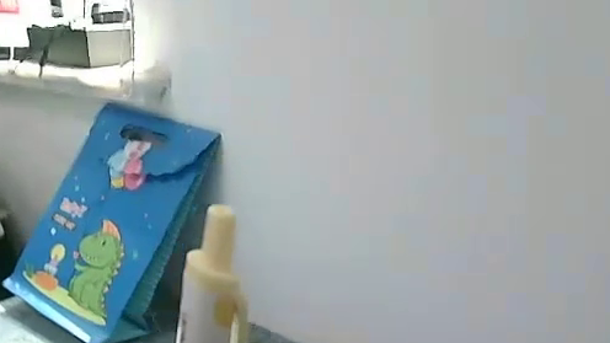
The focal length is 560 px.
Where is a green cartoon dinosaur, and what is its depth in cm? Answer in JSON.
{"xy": [101, 250], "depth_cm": 61.6}
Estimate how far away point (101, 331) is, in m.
0.580
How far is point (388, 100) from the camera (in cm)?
45.3
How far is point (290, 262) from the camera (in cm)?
58.2
